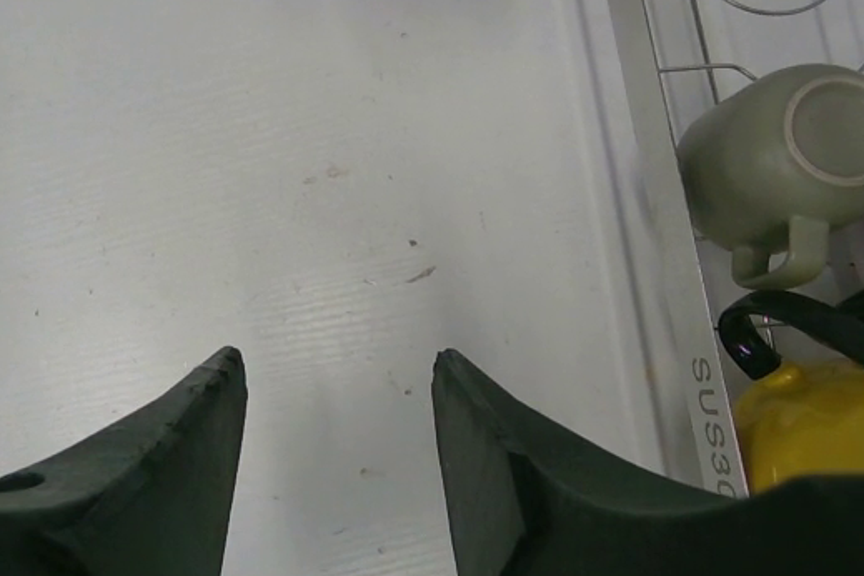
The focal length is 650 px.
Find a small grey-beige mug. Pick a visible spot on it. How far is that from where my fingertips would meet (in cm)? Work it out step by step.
Where the fingertips would meet: at (339, 362), depth ≈ 14.9 cm
Small grey-beige mug: at (778, 163), depth ≈ 22.2 cm
Ahead = object depth - fingertip depth = 22.2 - 14.9 = 7.3 cm
Right of the fingertips ≈ 15.1 cm
Down from the fingertips ≈ -6.0 cm
Straight-line distance = √(ahead² + right² + down²) = √(7.3² + 15.1² + (-6.0)²) = 17.8 cm
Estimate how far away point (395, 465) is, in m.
0.306
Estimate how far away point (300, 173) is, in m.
0.327
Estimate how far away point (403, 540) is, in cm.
30.1
